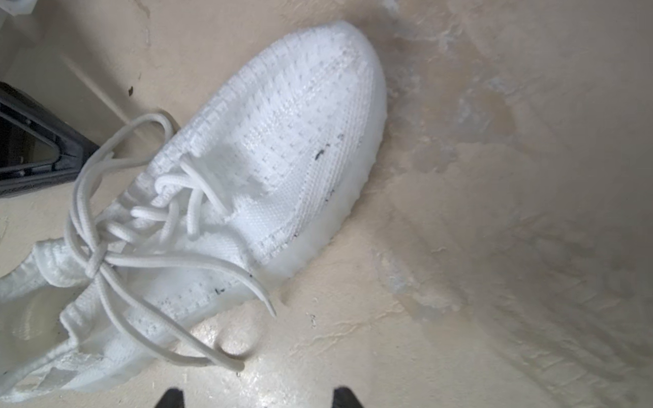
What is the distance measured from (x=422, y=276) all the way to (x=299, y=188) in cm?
7.4

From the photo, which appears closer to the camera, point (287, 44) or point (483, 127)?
point (287, 44)

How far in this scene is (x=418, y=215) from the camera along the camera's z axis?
18.1 cm

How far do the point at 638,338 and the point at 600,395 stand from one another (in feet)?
0.088

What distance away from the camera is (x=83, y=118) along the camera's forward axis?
0.674 feet

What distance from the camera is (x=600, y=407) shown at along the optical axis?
0.170 metres

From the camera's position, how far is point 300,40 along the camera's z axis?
157mm

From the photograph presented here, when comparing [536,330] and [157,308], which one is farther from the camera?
[536,330]

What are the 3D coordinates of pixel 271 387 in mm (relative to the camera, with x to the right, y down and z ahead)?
(-32, 96, 186)

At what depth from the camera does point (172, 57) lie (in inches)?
7.83

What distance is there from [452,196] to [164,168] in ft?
0.454

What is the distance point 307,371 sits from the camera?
7.26 inches

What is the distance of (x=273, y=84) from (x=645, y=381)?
7.74 inches

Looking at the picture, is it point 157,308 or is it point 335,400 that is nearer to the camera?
point 335,400

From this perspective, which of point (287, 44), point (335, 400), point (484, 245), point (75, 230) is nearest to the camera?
point (335, 400)

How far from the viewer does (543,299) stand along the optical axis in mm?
174

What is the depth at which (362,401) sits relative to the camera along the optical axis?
181mm

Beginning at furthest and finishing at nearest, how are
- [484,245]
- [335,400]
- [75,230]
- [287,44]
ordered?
[484,245], [287,44], [75,230], [335,400]

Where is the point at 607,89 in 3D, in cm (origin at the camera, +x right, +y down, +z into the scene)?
(11.5, -4.5, 17.4)

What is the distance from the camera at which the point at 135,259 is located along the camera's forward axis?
133mm

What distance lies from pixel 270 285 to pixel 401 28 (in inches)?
5.37

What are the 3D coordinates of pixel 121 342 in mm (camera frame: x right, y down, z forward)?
(-97, 61, 144)

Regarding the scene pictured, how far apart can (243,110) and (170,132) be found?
67 millimetres
